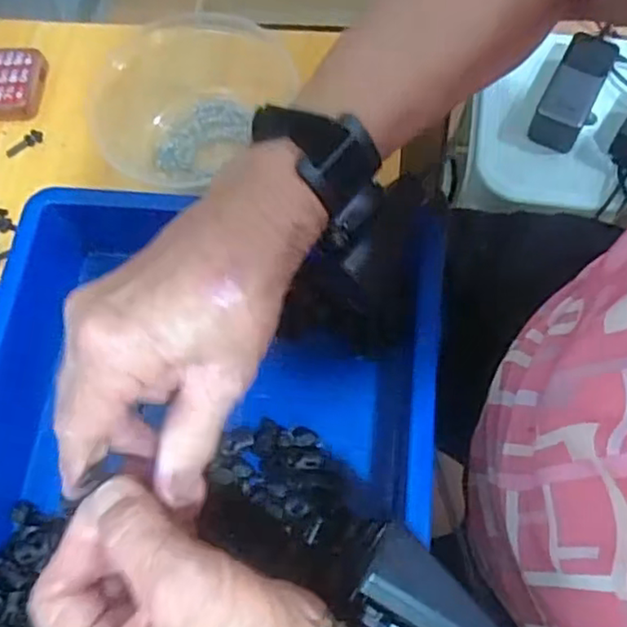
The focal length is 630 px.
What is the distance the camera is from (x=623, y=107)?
0.723 metres

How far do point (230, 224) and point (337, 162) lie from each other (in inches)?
2.09

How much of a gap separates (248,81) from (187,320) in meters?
0.264

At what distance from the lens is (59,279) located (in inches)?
15.89

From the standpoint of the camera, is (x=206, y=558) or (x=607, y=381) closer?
(x=206, y=558)

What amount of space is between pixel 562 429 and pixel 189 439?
0.179m

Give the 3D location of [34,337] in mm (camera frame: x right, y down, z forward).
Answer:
(-173, 14, 402)

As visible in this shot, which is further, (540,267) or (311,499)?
(540,267)

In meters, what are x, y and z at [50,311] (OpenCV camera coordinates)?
(-0.165, -0.002, 0.404)

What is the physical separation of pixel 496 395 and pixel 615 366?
4.95 inches

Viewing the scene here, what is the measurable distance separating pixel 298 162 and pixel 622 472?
0.185 m

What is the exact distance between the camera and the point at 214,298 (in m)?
0.256

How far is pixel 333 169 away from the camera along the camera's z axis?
268mm

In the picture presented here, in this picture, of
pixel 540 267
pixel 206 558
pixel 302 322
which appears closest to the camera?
pixel 206 558

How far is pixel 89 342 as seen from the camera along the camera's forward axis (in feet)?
0.802

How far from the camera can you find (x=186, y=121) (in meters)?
0.464

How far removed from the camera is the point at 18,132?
0.482 meters

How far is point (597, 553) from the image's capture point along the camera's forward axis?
0.275m

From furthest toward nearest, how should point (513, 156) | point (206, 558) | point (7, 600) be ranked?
1. point (513, 156)
2. point (7, 600)
3. point (206, 558)

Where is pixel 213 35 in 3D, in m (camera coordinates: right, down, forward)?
(-0.068, -0.192, 0.432)

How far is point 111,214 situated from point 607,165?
560mm

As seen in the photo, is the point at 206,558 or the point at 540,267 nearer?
the point at 206,558

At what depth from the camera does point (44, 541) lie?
34.5cm
